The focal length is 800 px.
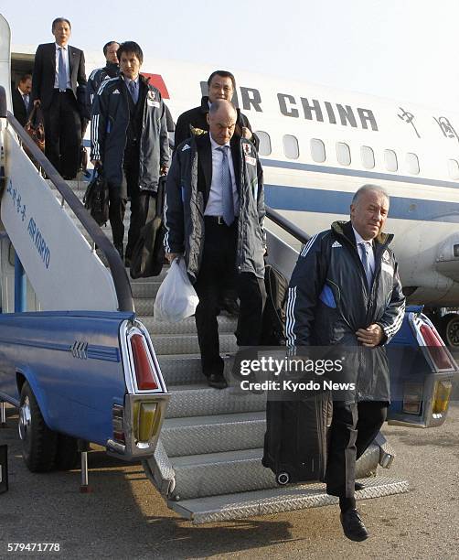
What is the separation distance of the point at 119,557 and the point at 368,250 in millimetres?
2014

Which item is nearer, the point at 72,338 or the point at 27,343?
the point at 72,338

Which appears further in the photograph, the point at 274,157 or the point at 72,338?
the point at 274,157

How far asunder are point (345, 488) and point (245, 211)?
179cm

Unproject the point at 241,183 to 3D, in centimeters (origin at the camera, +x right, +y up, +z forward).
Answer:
(8, 60, 497)

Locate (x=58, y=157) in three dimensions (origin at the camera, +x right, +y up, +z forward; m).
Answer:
(-1.75, 1.25, 8.18)

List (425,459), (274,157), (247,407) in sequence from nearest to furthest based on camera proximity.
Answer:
(247,407), (425,459), (274,157)

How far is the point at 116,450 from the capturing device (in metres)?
4.02

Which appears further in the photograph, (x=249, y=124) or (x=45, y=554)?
(x=249, y=124)

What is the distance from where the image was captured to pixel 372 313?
4.10 meters

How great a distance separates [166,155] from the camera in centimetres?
661

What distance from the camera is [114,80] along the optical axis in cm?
634

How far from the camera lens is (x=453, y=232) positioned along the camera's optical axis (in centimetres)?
1284

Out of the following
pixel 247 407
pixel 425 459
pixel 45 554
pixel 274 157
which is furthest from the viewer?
pixel 274 157

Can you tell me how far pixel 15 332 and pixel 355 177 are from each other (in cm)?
700

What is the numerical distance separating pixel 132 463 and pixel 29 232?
1.89 meters

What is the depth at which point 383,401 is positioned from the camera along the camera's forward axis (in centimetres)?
411

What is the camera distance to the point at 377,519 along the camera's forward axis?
4633 mm

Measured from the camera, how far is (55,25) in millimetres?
8328

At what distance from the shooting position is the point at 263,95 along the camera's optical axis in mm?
11117

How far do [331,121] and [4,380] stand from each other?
7.10 meters

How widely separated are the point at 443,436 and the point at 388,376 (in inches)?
134

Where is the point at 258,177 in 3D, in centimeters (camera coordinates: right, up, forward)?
(19, 67, 522)
